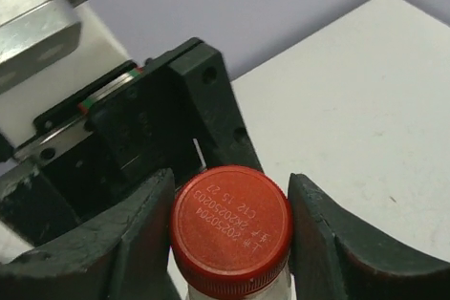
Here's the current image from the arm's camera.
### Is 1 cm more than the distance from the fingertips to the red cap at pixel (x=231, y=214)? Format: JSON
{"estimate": false}

